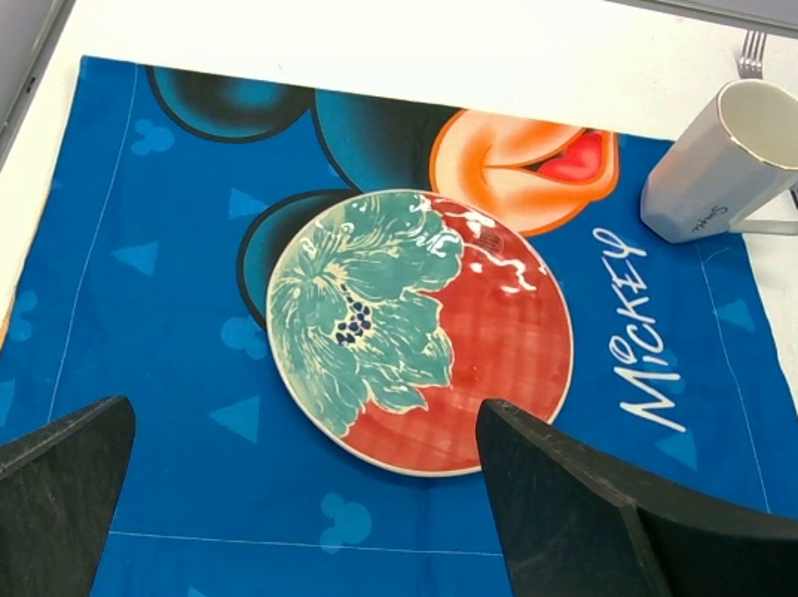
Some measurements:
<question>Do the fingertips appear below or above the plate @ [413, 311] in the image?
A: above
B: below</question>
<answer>B: below</answer>
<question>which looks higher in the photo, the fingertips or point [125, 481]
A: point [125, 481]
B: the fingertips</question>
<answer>B: the fingertips</answer>
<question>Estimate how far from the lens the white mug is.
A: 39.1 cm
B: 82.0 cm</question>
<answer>A: 39.1 cm</answer>
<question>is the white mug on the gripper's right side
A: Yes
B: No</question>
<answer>A: Yes</answer>
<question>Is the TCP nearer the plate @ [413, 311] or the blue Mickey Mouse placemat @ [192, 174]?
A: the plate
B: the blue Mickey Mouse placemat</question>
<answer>A: the plate</answer>
